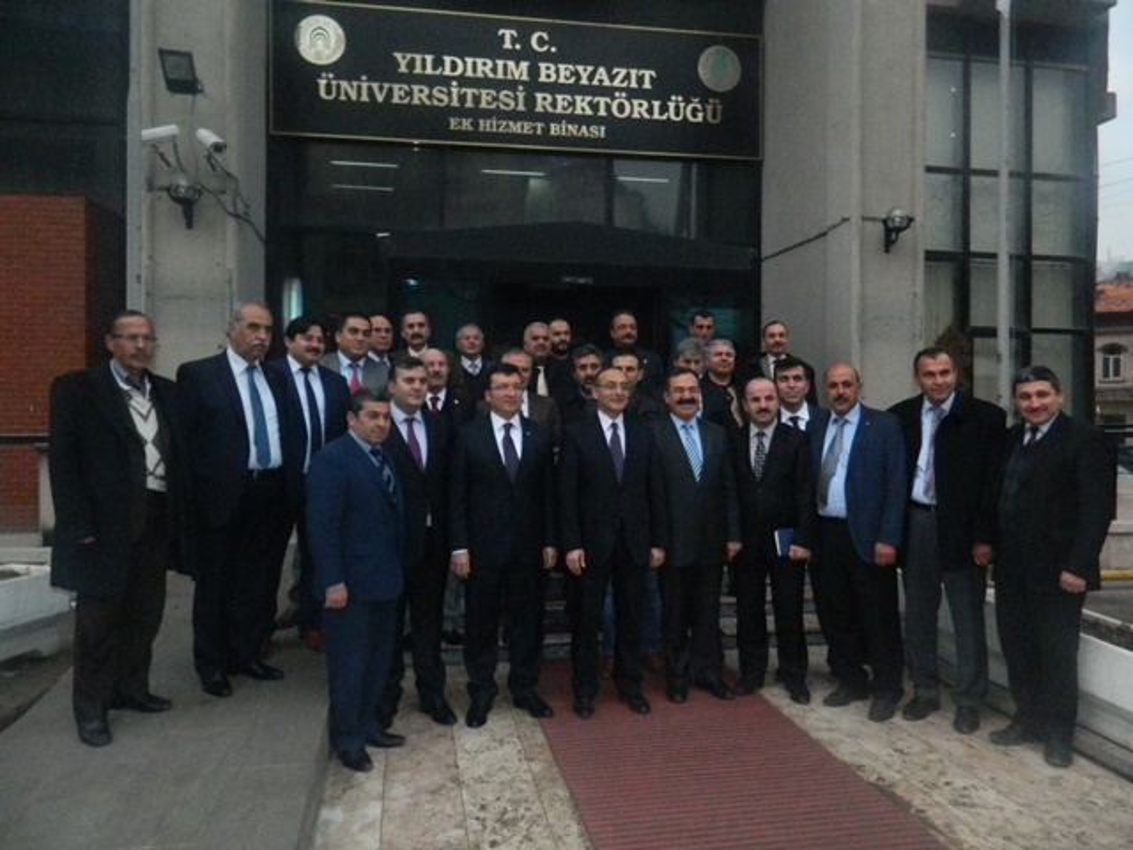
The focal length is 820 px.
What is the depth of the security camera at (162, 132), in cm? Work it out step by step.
Edges: (140, 138), (180, 130)
Actual span ≈ 29.2 cm
Span in the image = √((180 − 140)² + (138 − 130)²) = 41 px
Distance from the camera = focal length × actual span / span in the image = 820 × 29.2 / 41 = 584.0 cm
